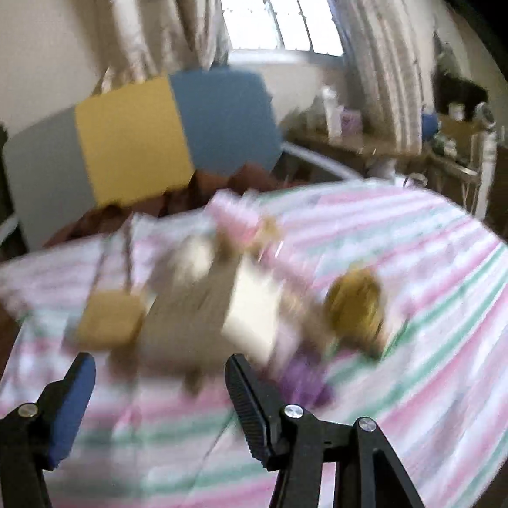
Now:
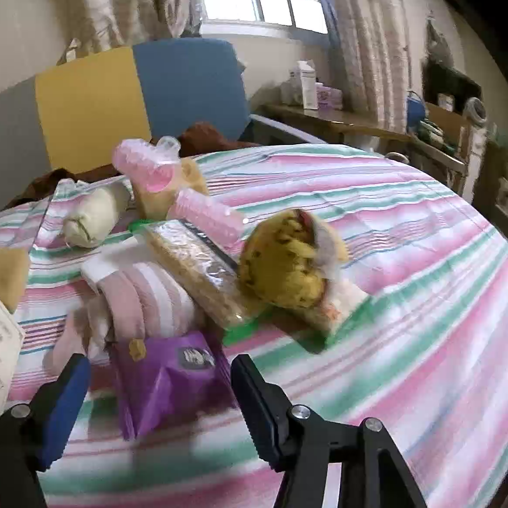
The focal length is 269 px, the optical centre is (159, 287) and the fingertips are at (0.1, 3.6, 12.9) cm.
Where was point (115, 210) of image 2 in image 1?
[207, 259]
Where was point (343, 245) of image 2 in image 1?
[387, 282]
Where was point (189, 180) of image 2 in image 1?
[268, 231]
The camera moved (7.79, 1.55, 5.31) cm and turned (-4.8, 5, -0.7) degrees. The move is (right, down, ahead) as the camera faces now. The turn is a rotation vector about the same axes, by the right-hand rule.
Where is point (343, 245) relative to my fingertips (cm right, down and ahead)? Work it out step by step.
Match in image 1: (387, 282)
Lens distortion: too large to triangulate
Estimated depth: about 13.7 cm
Right of the camera: about 11.5 cm
Down from the camera: about -2.6 cm
From the fingertips = (right, down, depth) - fingertips = (11.5, -2.6, 13.7) - (0.1, 3.6, 12.9) = (11.4, -6.2, 0.8) cm
Between the fingers? no
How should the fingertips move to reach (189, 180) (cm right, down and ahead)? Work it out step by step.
Match in image 1: (268, 231)
Lens distortion: too large to triangulate
Estimated depth: about 25.3 cm
Right of the camera: about 3.0 cm
Down from the camera: about -10.7 cm
From the fingertips = (right, down, depth) - fingertips = (3.0, -10.7, 25.3) - (0.1, 3.6, 12.9) = (2.9, -14.3, 12.4) cm
Between the fingers? no
